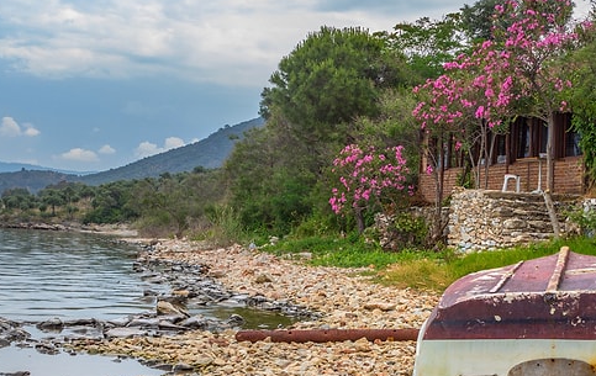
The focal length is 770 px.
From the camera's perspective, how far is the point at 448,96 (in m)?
18.9

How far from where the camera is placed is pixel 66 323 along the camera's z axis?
1179 cm

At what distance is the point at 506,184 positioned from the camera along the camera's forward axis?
61.2ft

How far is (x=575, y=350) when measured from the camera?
5.43 metres

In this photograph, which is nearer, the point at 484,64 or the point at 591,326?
the point at 591,326

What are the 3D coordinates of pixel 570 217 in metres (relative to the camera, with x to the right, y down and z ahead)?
(5.00, 0.54, 14.10)

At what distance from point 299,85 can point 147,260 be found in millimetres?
9511

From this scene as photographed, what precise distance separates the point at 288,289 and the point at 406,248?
5444mm

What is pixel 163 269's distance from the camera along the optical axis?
74.8ft

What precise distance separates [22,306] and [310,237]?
12.9 metres

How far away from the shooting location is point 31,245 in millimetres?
36338

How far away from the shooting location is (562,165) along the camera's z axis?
17636mm

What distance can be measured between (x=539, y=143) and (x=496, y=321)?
14667 millimetres

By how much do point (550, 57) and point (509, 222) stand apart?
3.39 m

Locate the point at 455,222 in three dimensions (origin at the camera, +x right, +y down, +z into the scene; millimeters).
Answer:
(3768, 824, 18357)

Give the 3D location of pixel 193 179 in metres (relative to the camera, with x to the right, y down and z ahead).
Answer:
(-7.75, -0.64, 57.04)

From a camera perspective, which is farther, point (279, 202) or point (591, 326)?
point (279, 202)

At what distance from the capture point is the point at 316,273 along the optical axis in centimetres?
1759

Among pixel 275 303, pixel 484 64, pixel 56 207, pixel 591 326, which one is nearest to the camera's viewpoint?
pixel 591 326

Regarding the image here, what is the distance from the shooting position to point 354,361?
297 inches

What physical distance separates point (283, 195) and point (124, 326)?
18.6m

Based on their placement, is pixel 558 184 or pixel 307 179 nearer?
pixel 558 184

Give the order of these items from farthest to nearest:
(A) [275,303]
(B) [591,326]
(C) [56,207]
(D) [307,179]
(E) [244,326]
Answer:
(C) [56,207]
(D) [307,179]
(A) [275,303]
(E) [244,326]
(B) [591,326]
